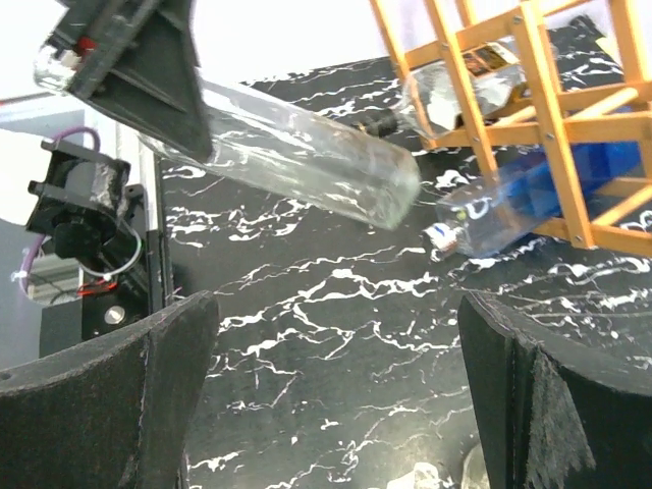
Query: I'm trying to figure out if pixel (43, 29) or pixel (269, 362) is closer to the camera. Which? Tell me briefly.
Result: Looks like pixel (269, 362).
Query: I'm trying to figure out if pixel (105, 462) or pixel (248, 367) is closer to the camera. Which? Tell me briefly.
Result: Looks like pixel (105, 462).
Query: I'm trying to figure out if pixel (645, 308) or pixel (233, 40) is closer to the camera. Which? Tell me briefly.
Result: Looks like pixel (645, 308).
Query: What is the direct line distance between pixel (233, 40) and pixel (105, 462)? Answer in a sentence.
Result: I get 0.690m.
Query: How far into the scene is pixel (46, 428), counting from the camera? Answer in a sentence.
Result: It's 0.068m away.
Query: Estimate, in the real 3D scene, the distance from pixel (248, 367) to pixel (46, 428). Tell me briefly.
Result: Close to 0.395m.
Query: distance from pixel (645, 308) to pixel (43, 29)? Tell me briefly.
Result: Estimated: 0.814m.
